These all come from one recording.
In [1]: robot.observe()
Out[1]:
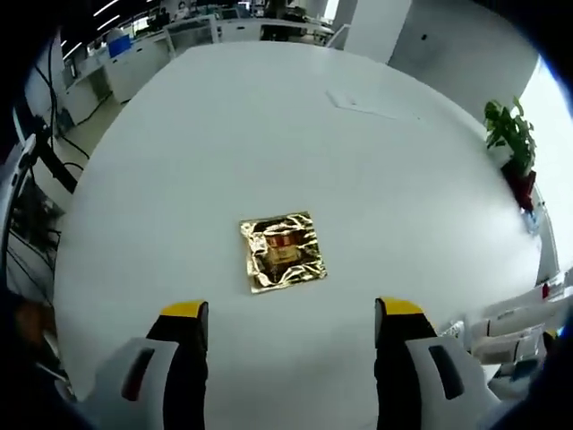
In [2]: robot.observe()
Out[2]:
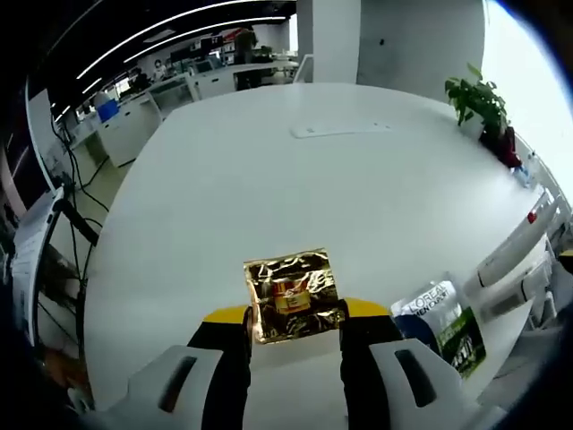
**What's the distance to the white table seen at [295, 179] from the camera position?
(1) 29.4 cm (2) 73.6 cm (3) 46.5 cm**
(1)

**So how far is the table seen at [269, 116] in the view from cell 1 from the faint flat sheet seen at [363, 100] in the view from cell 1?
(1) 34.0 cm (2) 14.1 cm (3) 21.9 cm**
(3)

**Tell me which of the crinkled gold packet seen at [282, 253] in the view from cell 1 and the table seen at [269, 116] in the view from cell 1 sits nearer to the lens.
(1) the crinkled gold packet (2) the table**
(1)

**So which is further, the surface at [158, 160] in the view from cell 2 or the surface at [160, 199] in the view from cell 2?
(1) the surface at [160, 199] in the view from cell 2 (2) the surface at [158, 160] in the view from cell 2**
(2)

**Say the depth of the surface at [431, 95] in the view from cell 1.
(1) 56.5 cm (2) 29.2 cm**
(1)

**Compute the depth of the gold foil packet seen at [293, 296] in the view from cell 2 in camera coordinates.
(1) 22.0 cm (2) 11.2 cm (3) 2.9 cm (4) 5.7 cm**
(2)

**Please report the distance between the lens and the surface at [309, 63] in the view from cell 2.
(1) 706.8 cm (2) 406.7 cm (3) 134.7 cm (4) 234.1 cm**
(3)

